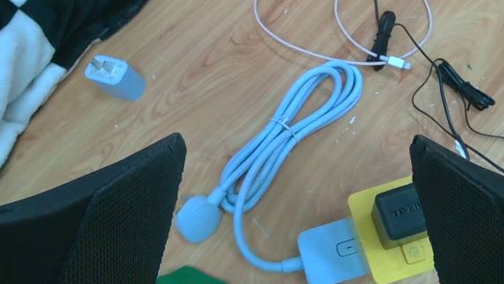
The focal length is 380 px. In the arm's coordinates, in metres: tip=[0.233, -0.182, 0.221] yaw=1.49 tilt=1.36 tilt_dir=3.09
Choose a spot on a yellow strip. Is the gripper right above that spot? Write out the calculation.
Yellow strip: pixel (378, 262)
Spot straight below the gripper: (323, 222)
Offset right in the image ≈ 0.039 m
Offset up in the image ≈ -0.037 m
Image right, in the arm's axes = (cos(yaw), sin(yaw)) = (cos(1.49), sin(1.49)) = (0.081, 0.997)
Image up, in the arm's axes = (-sin(yaw), cos(yaw)) = (-0.997, 0.081)
Move = offset right × image right + offset up × image up = 0.039 × (0.081, 0.997) + (-0.037) × (-0.997, 0.081) = (0.040, 0.036) m
Goal = tip + move = (0.233, -0.182) + (0.040, 0.036) = (0.273, -0.146) m
Distance to move = √(0.040² + 0.036²) = 0.054 m
Lined up (within 0.02 m)? 0.054 ≥ 0.02, so no
